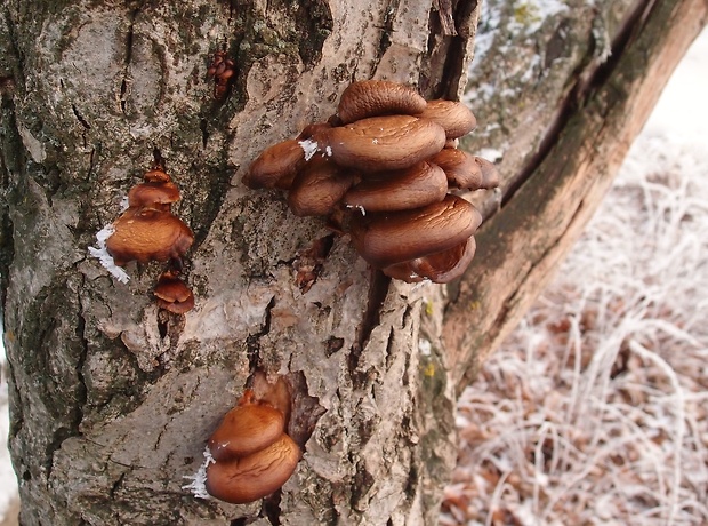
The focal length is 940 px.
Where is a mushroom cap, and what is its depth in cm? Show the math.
Pixel: (413, 231)
Edge pixels: (354, 245), (481, 215)
Span in pixels = √((481 − 354)² + (245 − 215)²) = 130 px
True span ≈ 7.1 cm
Distance from the camera = focal length × true span / span in pixels = 940 × 7.1 / 130 = 51.3 cm
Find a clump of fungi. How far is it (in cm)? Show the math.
Pixel: (387, 178)
Edge pixels: (287, 140), (479, 222)
Span in pixels = √((479 − 287)² + (222 − 140)²) = 209 px
True span ≈ 11.3 cm
Distance from the camera = focal length × true span / span in pixels = 940 × 11.3 / 209 = 50.8 cm
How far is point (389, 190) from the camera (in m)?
0.503
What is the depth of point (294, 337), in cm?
56.6
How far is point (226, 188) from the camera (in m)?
0.522
